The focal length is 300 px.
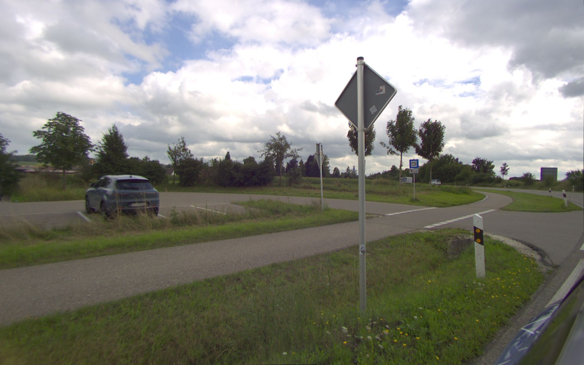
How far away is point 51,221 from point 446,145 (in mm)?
30304

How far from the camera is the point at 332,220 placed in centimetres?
1147

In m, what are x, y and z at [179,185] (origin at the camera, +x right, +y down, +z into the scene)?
(-10.91, 0.66, 30.39)

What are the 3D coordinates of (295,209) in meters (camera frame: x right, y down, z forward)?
(0.33, 1.36, 14.23)

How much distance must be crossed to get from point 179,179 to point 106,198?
2104 centimetres

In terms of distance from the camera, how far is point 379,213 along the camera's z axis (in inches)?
562

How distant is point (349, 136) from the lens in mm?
28899

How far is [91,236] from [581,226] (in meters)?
16.1

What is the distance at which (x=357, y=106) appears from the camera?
367cm

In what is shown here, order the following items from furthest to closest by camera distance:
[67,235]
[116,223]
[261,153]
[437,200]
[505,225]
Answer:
[261,153] → [437,200] → [505,225] → [116,223] → [67,235]

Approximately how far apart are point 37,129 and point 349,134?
78.5 feet

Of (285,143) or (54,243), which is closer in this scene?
(54,243)

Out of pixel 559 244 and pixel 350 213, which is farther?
pixel 350 213

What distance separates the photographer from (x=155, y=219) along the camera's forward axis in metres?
10.3

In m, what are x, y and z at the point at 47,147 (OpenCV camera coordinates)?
(-14.91, -1.86, 18.73)

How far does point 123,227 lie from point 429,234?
30.6 ft

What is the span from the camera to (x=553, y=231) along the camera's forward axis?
956 cm

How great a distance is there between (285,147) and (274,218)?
62.1 feet

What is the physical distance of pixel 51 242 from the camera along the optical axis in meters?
7.26

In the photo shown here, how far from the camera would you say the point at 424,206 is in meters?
17.8

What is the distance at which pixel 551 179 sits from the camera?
62857 millimetres

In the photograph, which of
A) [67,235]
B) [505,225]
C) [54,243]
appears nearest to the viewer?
[54,243]
